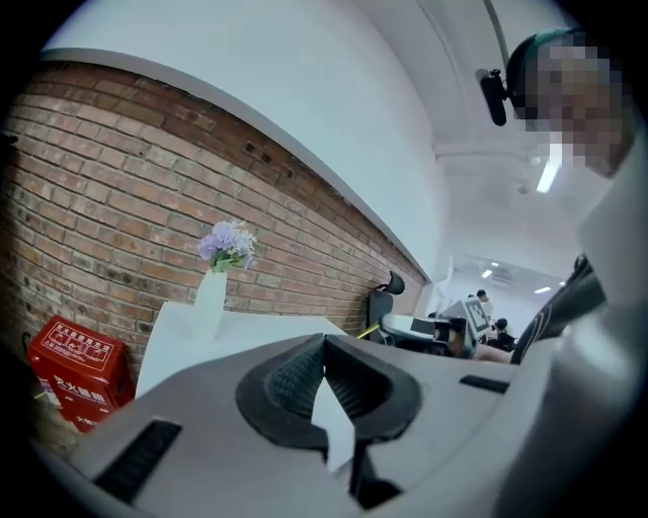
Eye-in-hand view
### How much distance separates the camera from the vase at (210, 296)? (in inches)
Roughly 12.2 in

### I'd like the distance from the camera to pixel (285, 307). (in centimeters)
Roughly 73.0 cm

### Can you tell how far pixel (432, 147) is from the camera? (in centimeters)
Roughly 138.5 cm

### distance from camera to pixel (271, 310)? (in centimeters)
Roughly 68.5 cm

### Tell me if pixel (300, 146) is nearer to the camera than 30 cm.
No

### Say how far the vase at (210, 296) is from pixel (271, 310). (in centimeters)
Roughly 40.5 cm

